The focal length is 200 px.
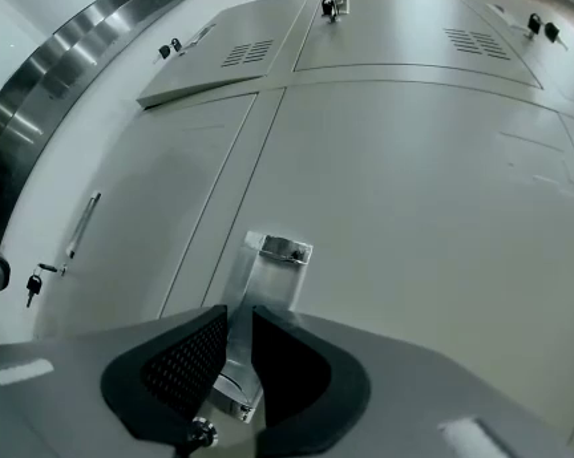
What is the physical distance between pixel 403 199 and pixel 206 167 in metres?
0.14

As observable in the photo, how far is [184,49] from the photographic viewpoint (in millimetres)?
281

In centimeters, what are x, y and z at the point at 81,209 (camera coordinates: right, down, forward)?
(-31.1, -2.4, 20.9)

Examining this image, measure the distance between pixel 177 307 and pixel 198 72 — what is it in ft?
1.03

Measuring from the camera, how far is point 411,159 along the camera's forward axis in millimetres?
111

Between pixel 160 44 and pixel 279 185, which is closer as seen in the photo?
pixel 279 185

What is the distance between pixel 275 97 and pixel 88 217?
0.29m

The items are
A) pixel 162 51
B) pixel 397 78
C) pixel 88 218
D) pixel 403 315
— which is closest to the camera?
pixel 403 315

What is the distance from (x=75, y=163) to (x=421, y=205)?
1.477 feet

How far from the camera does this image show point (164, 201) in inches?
6.14

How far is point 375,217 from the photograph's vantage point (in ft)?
0.35

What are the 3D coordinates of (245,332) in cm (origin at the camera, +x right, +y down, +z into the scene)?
(-2.3, 6.2, 11.2)

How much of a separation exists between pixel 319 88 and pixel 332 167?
8.8cm

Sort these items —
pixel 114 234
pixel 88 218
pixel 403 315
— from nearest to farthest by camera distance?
pixel 403 315 < pixel 114 234 < pixel 88 218

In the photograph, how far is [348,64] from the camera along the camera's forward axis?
0.15m

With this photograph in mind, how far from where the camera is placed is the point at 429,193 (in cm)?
10.2

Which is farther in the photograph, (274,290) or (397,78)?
(397,78)

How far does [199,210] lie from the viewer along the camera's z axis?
14.0cm

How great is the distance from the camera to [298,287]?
104mm

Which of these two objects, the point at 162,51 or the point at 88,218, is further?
the point at 162,51

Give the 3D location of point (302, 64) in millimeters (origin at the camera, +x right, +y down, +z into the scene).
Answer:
(23, -169, 172)

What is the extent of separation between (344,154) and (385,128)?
0.04 metres

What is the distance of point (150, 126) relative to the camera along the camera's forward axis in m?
0.22
